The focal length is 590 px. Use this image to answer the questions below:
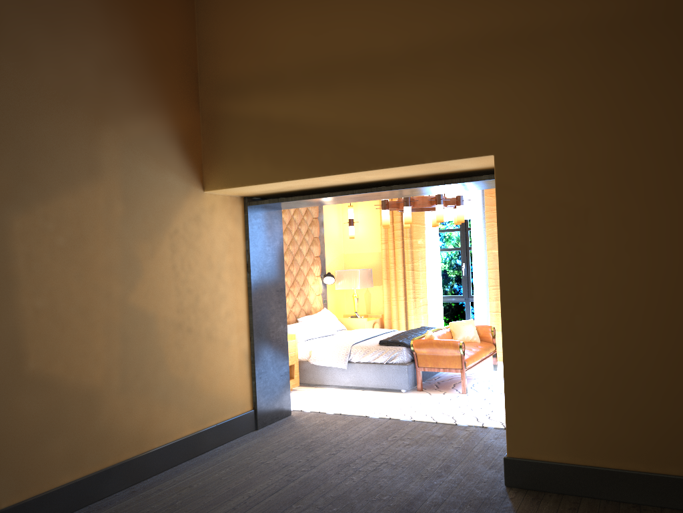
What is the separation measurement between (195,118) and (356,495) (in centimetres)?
327

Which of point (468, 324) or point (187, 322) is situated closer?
point (187, 322)

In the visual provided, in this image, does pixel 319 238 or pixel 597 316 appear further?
pixel 319 238

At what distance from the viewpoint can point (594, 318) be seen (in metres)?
3.66

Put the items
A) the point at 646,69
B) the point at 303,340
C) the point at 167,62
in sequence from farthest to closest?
the point at 303,340 > the point at 167,62 > the point at 646,69

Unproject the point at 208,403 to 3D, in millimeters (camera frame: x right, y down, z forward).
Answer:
(-1133, 1146, 5033)

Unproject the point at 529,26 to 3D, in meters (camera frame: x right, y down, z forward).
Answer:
(1.20, -1.55, 3.79)

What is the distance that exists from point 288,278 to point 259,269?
2540 mm

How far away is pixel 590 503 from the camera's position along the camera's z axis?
3609mm

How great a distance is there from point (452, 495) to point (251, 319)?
2.55 metres

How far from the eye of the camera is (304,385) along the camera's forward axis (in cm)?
753

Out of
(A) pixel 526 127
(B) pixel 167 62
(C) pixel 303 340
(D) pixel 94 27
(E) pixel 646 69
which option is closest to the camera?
(E) pixel 646 69

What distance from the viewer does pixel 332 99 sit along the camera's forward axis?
14.7 ft

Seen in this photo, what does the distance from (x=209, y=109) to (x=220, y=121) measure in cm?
16

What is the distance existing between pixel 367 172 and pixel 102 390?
2436mm

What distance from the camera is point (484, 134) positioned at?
3945mm

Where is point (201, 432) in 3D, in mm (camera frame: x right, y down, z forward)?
(-1166, 1356, 4911)

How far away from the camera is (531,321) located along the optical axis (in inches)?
151

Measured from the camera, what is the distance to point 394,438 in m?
5.12

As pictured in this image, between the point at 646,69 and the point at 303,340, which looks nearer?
the point at 646,69

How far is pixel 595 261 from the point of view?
3646 millimetres

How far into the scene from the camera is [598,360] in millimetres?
3653

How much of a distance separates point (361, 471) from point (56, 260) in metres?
2.57
